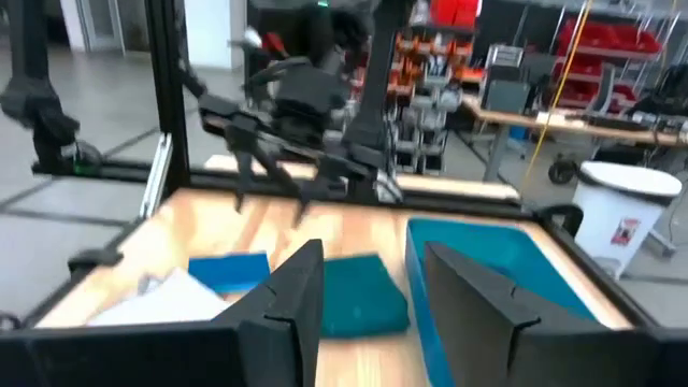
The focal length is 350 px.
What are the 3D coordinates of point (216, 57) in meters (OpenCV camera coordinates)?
(-1.735, -1.845, 4.642)

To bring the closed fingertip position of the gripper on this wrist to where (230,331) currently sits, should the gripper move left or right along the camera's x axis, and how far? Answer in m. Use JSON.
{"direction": "left", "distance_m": 0.023}

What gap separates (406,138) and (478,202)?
5.450ft

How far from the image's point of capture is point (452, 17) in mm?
2010

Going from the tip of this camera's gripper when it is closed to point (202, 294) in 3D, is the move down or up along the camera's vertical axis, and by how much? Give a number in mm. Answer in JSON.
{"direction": "down", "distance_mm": 99}

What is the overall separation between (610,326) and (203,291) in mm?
527

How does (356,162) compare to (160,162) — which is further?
(160,162)

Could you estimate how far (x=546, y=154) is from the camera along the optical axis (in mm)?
3852

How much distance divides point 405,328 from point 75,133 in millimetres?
717

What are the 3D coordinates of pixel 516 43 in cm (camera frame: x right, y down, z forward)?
(218.4, -193.6, 440.9)

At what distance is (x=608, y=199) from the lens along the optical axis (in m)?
1.799

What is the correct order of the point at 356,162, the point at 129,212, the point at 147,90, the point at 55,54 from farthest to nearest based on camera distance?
the point at 55,54
the point at 147,90
the point at 129,212
the point at 356,162

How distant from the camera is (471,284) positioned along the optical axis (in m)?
0.075

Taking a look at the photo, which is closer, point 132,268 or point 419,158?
point 132,268

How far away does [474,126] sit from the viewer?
4.022 meters

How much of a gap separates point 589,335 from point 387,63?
0.584m

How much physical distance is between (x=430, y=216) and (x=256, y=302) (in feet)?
2.122

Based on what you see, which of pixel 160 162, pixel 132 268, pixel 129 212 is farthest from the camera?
pixel 129 212

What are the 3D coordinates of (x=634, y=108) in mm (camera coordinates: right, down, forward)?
(2377, -714, 2827)

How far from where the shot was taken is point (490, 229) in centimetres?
53.9

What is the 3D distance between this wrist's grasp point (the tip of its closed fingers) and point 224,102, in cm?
26.5

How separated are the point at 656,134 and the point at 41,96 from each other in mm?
2806

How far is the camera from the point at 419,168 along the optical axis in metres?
2.384

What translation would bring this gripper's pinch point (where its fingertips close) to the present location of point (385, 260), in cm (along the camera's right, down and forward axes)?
(5.1, 8.4, 43.2)

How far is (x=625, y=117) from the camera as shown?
88.50 inches

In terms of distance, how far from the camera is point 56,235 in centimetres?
182.1

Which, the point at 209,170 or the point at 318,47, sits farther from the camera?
the point at 209,170
